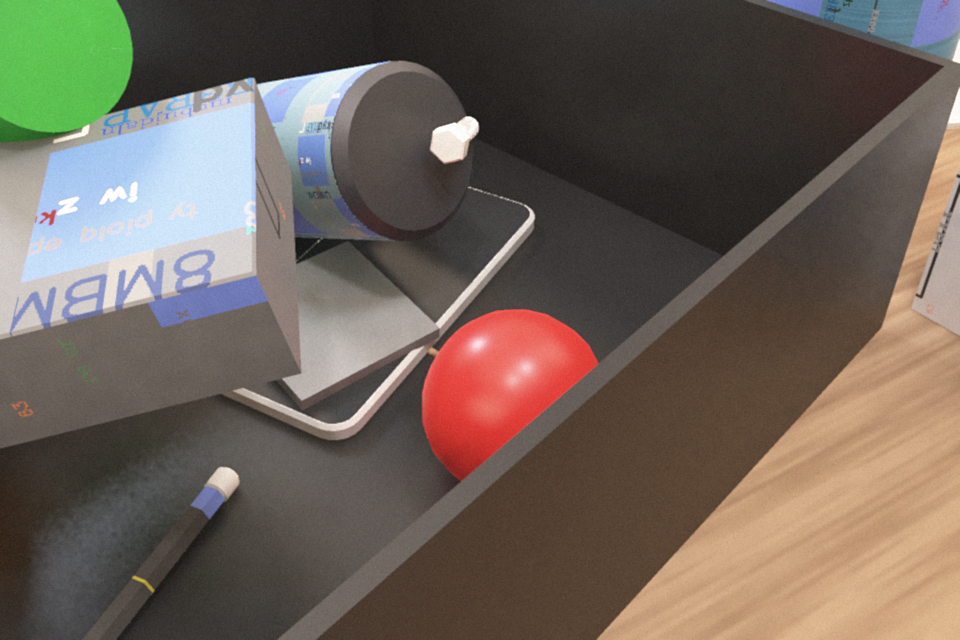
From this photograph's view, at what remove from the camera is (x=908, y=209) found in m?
0.39

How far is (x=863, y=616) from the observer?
0.34 m

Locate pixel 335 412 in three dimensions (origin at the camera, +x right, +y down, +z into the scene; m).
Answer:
(-0.053, 0.034, 0.393)

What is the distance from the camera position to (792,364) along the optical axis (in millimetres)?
364

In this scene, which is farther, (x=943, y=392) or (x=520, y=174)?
(x=520, y=174)

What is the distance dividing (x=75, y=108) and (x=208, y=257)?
87 mm

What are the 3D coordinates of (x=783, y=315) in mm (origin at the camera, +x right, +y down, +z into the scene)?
(94, -1, 331)

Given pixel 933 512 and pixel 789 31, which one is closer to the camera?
pixel 933 512

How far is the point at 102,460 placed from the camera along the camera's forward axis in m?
0.39

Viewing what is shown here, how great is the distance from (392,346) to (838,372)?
0.576ft

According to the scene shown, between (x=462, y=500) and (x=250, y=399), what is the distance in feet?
0.64

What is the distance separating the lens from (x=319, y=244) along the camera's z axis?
46.9cm

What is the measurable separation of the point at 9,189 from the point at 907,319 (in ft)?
1.14

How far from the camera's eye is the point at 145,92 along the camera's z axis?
47.1cm

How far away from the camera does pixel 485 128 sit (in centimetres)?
54.0

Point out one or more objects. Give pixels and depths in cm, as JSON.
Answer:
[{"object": "tile", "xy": [349, 323], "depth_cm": 41.9}]

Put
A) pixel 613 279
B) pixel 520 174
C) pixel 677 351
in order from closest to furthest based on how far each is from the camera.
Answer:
pixel 677 351
pixel 613 279
pixel 520 174

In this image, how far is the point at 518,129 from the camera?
0.52 m
